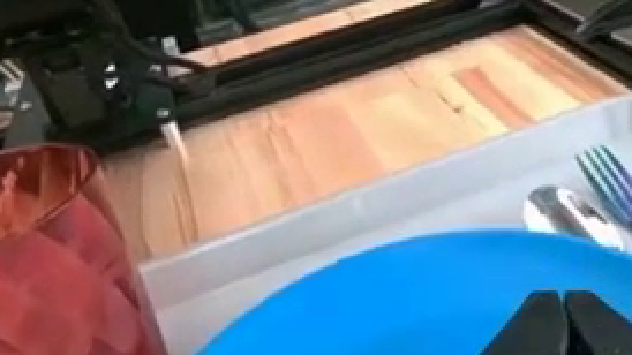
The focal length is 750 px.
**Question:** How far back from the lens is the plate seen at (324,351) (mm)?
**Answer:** 347

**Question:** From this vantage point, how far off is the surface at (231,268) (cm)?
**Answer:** 42.0

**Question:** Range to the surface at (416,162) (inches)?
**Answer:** 19.0

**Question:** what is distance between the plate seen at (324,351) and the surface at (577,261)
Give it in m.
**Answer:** 0.122

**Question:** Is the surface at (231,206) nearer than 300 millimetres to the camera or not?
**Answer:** no

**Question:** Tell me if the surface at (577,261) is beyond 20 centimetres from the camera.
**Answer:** yes

